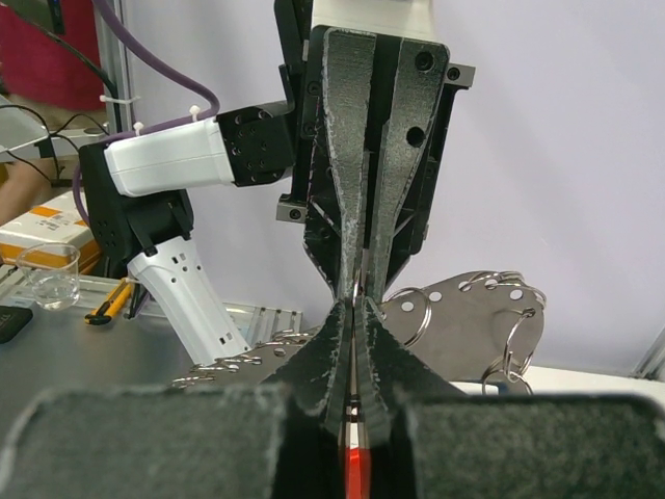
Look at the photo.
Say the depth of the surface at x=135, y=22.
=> 63.0 centimetres.
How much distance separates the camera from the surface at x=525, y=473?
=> 2.9 centimetres.
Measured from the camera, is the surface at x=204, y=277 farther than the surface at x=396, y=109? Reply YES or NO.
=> YES.
